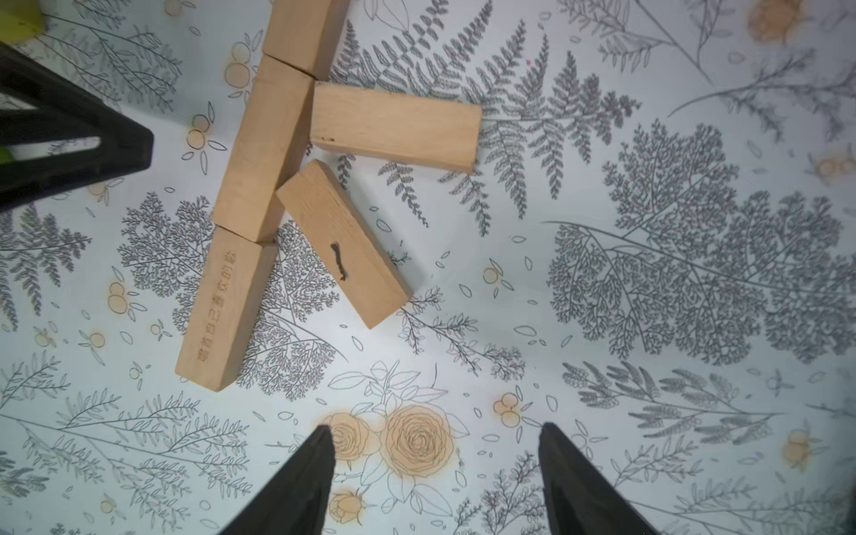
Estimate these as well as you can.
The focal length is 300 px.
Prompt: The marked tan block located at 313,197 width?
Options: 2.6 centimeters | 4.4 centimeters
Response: 2.6 centimeters

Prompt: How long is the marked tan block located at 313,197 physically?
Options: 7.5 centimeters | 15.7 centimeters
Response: 7.5 centimeters

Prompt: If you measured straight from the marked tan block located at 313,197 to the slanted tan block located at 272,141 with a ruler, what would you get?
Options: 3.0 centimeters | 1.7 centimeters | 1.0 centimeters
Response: 3.0 centimeters

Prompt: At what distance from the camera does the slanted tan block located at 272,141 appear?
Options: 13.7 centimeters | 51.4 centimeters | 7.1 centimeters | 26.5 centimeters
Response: 13.7 centimeters

